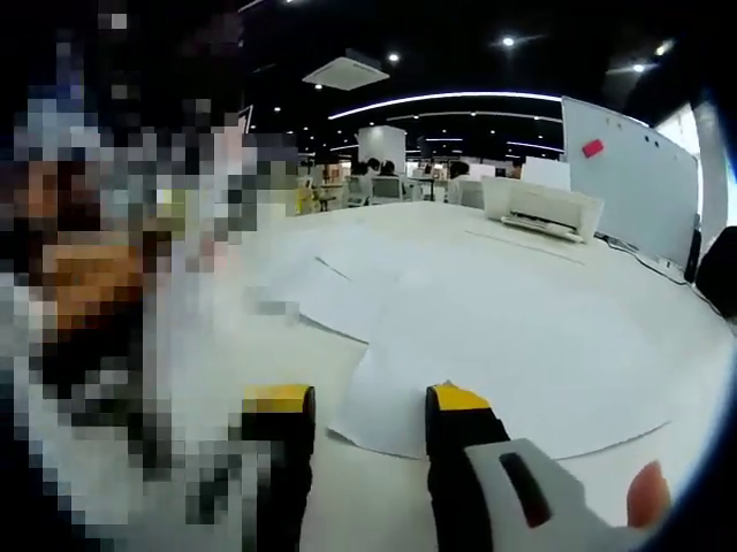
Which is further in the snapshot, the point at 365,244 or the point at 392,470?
the point at 365,244

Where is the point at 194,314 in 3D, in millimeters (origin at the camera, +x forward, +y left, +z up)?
(185, 167, -34)

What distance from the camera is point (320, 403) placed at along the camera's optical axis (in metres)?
0.114

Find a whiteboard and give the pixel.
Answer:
(628, 173)

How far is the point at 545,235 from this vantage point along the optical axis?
0.559 meters

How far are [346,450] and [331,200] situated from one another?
4848 millimetres

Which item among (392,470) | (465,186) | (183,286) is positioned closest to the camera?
(392,470)

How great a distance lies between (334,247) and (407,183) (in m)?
3.370

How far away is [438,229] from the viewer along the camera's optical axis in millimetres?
523

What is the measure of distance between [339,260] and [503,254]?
10.52 inches

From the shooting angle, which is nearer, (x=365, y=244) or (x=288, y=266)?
(x=288, y=266)

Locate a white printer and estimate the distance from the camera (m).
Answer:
(541,207), 0.609 m

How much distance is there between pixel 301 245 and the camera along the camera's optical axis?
1.275 ft

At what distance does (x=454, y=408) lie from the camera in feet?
0.267

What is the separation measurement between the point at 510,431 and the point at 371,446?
70mm

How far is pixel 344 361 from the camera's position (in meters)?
0.145

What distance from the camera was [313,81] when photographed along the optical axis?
2.666 metres

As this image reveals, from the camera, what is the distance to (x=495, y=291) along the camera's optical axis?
23.3 centimetres

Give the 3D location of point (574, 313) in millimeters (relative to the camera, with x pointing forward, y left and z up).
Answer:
(182, -211, -36)
